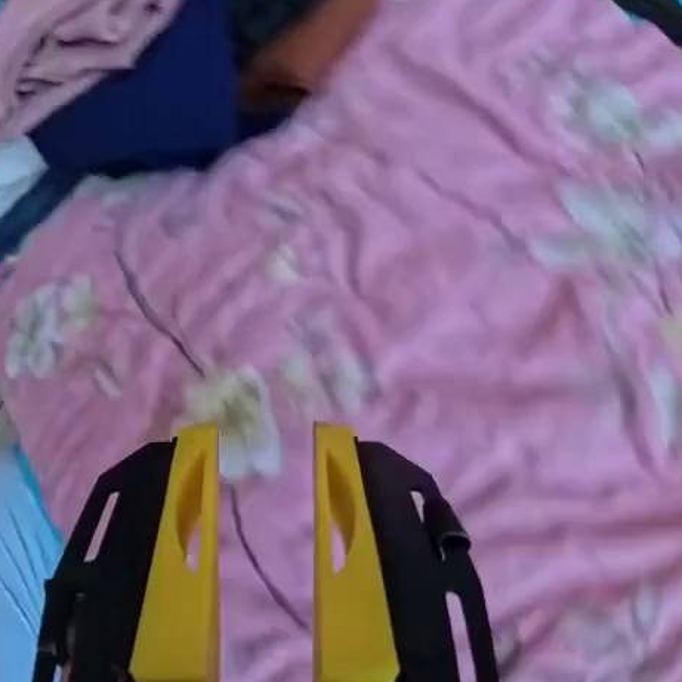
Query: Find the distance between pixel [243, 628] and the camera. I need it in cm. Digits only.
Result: 26.3
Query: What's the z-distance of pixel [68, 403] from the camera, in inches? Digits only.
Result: 15.9
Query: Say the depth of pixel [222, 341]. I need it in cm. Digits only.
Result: 36.2
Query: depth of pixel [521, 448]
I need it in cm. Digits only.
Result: 27.4
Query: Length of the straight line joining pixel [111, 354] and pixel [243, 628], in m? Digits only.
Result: 0.310
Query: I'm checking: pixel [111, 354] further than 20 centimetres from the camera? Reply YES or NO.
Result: YES.
